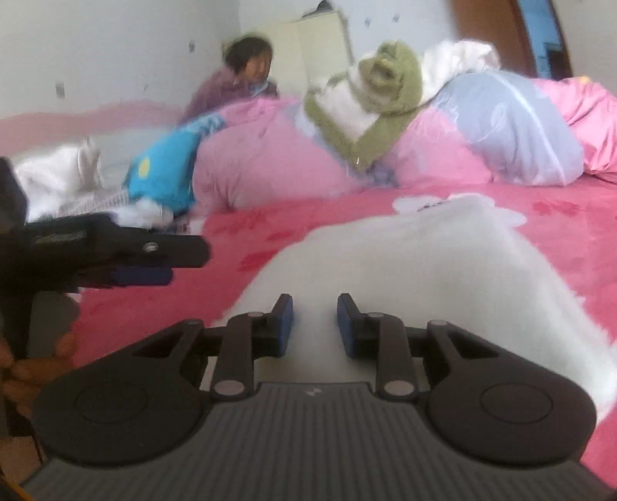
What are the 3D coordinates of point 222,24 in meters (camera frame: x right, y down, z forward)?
(-0.835, -1.980, 2.004)

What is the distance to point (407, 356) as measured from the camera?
0.228 feet

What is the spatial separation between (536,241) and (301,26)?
2402 millimetres

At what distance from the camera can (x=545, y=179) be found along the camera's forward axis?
457 mm

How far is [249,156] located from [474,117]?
497 mm

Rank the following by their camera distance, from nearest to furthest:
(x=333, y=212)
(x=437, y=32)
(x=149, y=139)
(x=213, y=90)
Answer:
(x=333, y=212) < (x=213, y=90) < (x=149, y=139) < (x=437, y=32)

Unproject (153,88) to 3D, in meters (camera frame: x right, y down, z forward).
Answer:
(-0.982, -0.937, 1.398)

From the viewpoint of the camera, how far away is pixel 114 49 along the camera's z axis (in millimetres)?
1051

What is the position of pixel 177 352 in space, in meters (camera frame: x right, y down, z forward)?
(-0.036, 0.030, 0.067)

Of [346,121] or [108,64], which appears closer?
[346,121]

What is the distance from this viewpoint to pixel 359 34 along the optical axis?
205.9 cm

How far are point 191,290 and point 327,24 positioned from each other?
2.35 meters

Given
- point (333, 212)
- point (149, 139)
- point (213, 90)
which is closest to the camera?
point (333, 212)

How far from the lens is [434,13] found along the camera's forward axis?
5.902ft

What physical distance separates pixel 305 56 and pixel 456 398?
2468 millimetres

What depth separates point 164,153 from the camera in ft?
2.17

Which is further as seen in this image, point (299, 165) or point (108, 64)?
point (108, 64)

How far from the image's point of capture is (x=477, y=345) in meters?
0.07

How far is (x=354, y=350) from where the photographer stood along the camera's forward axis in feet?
0.31

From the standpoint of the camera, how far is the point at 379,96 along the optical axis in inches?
19.51

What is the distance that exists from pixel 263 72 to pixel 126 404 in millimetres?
1349

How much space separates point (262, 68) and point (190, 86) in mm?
977
